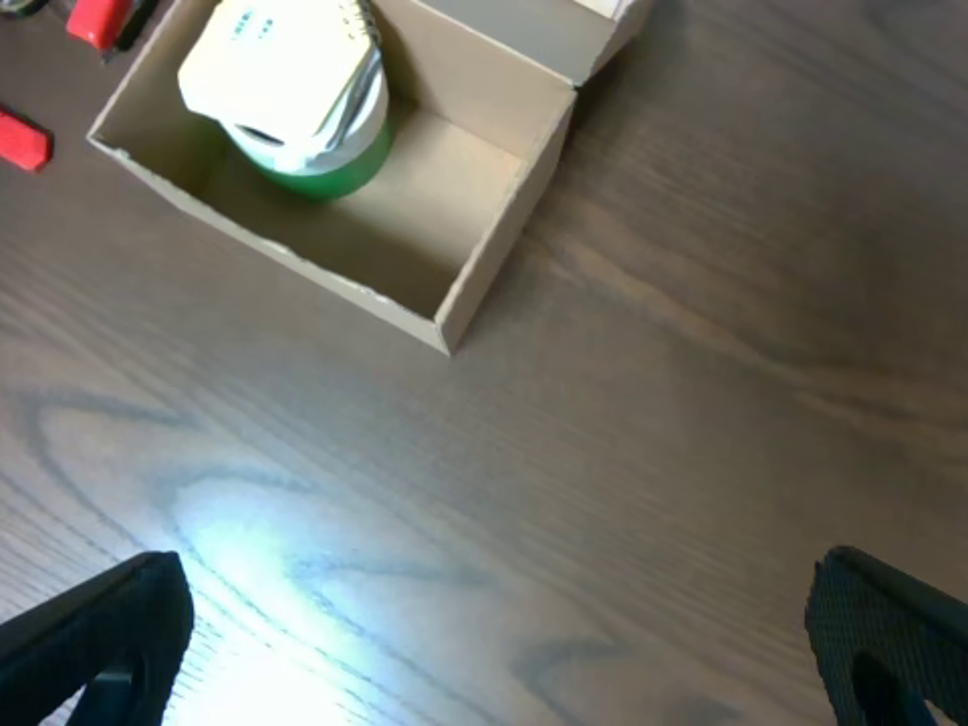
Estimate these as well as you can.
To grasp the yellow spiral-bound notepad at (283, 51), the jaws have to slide left.
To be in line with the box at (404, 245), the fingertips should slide 6 cm left.
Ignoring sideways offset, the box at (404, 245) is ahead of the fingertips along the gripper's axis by 32 cm.
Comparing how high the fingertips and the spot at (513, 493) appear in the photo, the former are lower.
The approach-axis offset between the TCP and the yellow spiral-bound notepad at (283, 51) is 27 cm.
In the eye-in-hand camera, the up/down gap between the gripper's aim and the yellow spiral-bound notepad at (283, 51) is 8 cm up.
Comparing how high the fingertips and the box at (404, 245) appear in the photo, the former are lower.
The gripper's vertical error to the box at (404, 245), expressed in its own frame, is 3 cm down.
